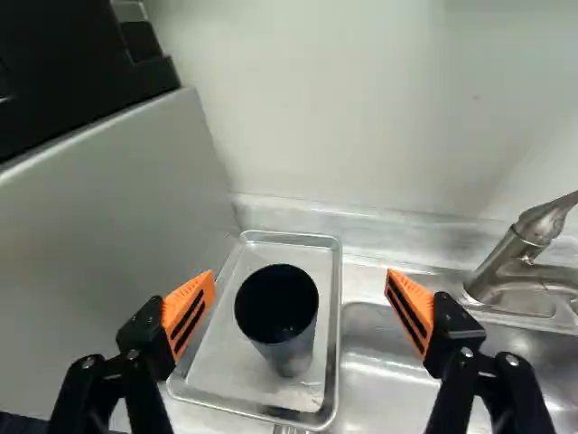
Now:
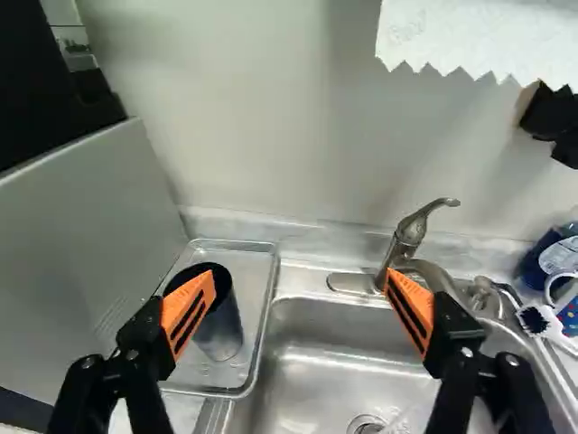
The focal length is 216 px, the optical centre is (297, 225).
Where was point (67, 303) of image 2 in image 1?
[123, 309]
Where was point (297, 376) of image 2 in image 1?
[361, 389]
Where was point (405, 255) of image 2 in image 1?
[525, 258]
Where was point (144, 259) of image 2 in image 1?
[200, 254]
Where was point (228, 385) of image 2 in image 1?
[301, 408]
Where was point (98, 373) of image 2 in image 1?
on the gripper
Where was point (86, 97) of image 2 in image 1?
[136, 56]
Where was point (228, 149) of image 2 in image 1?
[290, 125]
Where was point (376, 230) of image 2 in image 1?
[467, 223]
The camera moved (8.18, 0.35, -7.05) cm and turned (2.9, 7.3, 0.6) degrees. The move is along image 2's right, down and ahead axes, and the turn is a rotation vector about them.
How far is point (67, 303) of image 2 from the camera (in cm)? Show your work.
Match in image 1: (123, 309)
Lens distortion: too large to triangulate
Depth by eye ≈ 27.3 cm
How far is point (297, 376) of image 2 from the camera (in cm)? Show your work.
Match in image 1: (361, 389)
Lens distortion: small
With the camera's turn undone = (361, 389) rotated by (-2.9, -7.3, -0.6) degrees = (336, 401)
Parallax in x = 336 − 297 = 39 px
Pixels from centre = 336 − 297 = 39 px
Depth = (focal length × move right − pixels from centre × move ahead) ÷ parallax = (216 × 8.18 − 39 × (-7.05)) ÷ 39 = (1766.88 − (-274.95)) ÷ 39 = 2041.83 ÷ 39 = 52.4 cm
